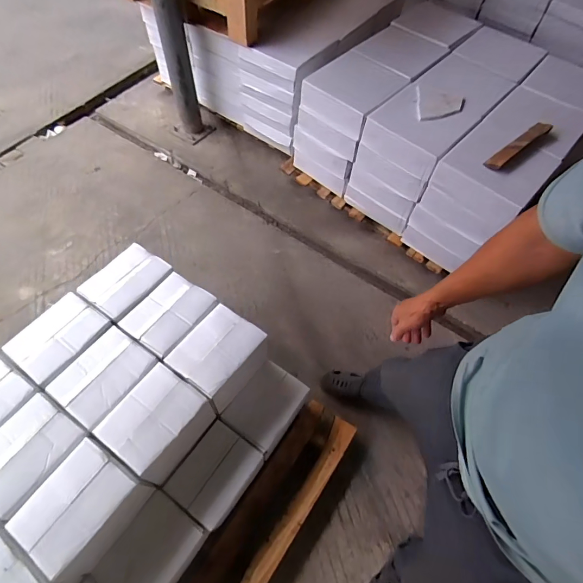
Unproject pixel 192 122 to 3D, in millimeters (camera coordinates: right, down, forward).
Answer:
(-547, -933, 2165)

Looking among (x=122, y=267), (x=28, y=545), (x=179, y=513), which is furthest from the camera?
(x=122, y=267)

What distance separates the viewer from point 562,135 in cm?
154.4

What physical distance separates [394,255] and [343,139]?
0.562 m

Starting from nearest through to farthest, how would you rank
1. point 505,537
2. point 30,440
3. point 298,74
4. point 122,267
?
point 505,537 → point 30,440 → point 122,267 → point 298,74

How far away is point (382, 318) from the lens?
1.664 meters

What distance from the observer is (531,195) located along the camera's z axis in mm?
1350

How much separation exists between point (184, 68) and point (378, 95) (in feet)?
3.373

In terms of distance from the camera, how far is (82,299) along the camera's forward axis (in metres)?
1.100

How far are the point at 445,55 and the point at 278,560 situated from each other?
2114 millimetres

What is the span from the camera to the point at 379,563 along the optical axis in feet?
4.043

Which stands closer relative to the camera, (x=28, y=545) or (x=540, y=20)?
(x=28, y=545)

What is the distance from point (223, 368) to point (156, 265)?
399 mm

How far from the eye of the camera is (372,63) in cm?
166.9

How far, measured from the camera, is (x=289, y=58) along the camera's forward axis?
5.722 ft

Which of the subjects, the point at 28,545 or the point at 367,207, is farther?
the point at 367,207

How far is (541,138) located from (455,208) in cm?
42.9

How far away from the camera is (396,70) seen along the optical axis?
1668 millimetres

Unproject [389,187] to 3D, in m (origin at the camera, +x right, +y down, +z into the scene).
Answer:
(0.408, -0.436, 1.635)

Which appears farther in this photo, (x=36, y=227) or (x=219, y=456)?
(x=36, y=227)

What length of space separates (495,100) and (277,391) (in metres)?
1.483

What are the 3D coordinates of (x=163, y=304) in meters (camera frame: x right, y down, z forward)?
(-0.363, 0.036, 1.114)

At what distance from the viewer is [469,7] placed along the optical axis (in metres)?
2.267
